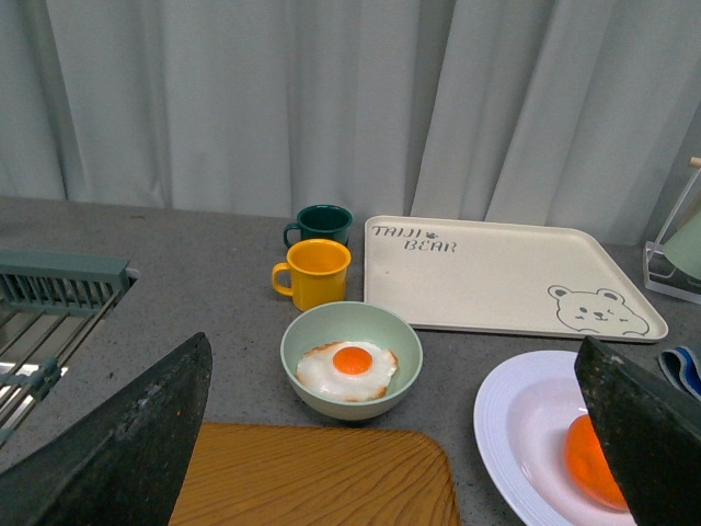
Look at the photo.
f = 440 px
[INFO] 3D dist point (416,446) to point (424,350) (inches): 5.5
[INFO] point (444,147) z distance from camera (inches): 25.7
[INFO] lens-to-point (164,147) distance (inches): 27.6
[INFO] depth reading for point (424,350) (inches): 19.6
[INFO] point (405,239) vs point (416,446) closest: point (416,446)
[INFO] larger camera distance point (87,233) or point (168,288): point (87,233)
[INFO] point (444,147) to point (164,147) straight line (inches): 17.4
